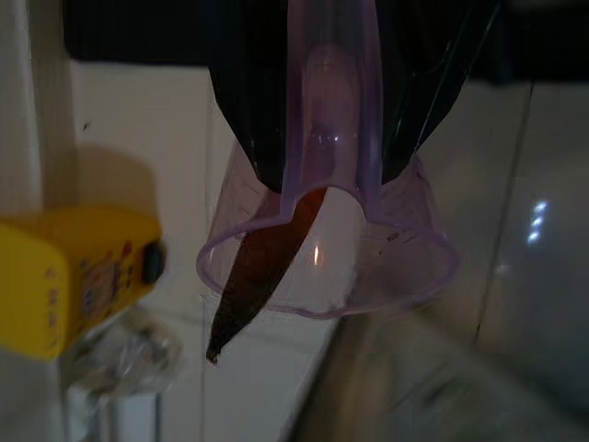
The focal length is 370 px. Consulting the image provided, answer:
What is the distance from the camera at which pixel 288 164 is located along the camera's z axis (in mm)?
78

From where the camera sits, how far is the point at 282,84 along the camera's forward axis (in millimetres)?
65

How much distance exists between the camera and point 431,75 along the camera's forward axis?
6.6cm

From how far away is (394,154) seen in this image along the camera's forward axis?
0.261ft

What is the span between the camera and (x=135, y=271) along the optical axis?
0.739 metres

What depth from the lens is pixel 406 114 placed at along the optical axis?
0.236ft

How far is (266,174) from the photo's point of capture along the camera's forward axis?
0.081 m
